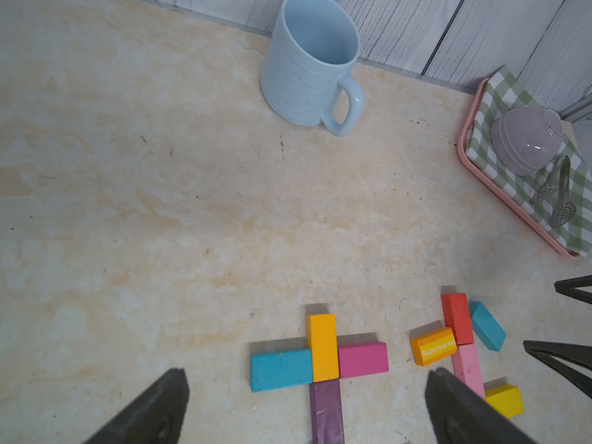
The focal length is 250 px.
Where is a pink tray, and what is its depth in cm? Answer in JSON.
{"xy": [465, 134], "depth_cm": 41.3}
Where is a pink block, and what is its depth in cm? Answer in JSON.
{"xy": [361, 358], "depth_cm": 26.6}
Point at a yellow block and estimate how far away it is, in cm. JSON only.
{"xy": [322, 336], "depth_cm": 25.7}
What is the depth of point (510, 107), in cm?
46.0
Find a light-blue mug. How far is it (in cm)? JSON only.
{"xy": [289, 80], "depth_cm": 27.3}
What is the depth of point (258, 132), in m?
0.305
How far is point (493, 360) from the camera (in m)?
0.344
